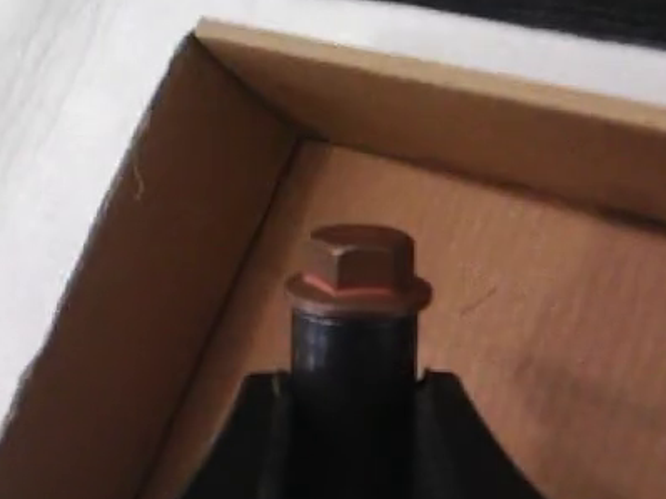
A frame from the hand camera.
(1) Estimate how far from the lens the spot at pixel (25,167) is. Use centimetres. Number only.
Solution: 27.4
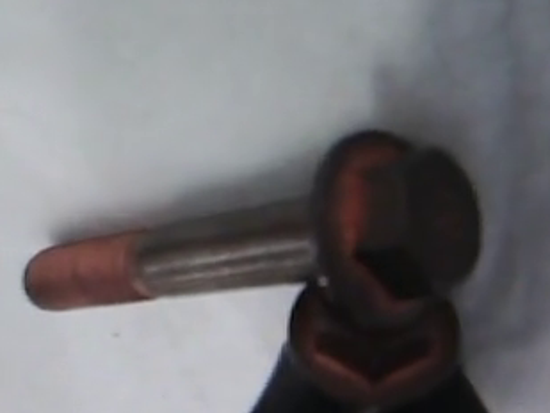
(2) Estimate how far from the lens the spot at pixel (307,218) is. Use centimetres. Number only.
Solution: 10.1
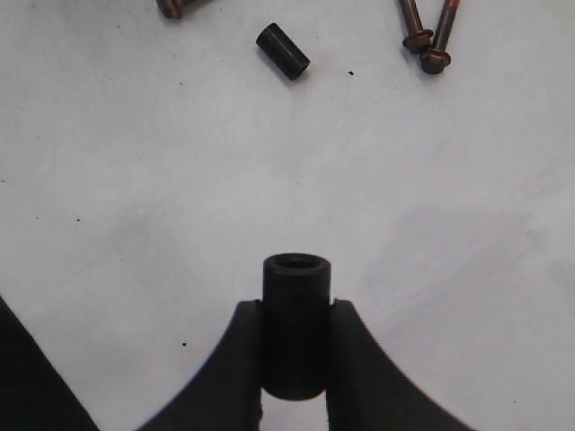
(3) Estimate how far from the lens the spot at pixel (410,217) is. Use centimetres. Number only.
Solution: 31.2
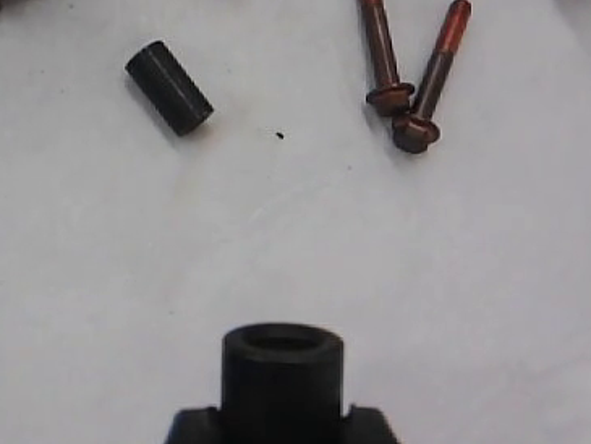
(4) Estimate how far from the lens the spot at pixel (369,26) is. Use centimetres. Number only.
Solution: 34.6
